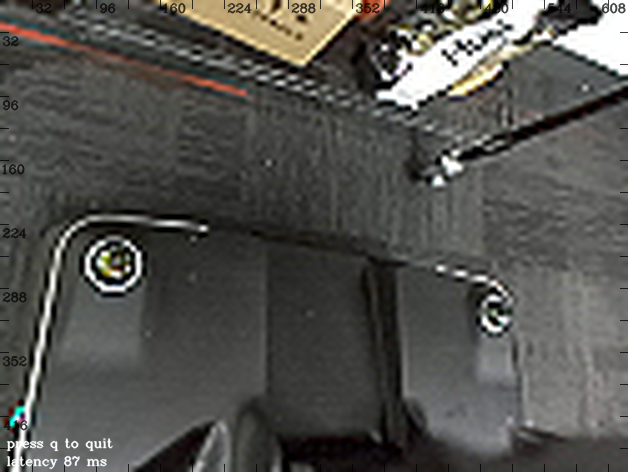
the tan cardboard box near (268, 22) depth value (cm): 58.9
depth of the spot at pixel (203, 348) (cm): 46.9
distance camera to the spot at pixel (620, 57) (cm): 129.9
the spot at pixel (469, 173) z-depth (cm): 113.6
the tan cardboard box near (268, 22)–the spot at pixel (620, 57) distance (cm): 115.7
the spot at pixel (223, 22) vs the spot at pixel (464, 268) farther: spot at pixel (464, 268)
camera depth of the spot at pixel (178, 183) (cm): 77.3
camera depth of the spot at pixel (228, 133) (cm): 83.5
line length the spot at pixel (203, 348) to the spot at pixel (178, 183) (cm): 38.9
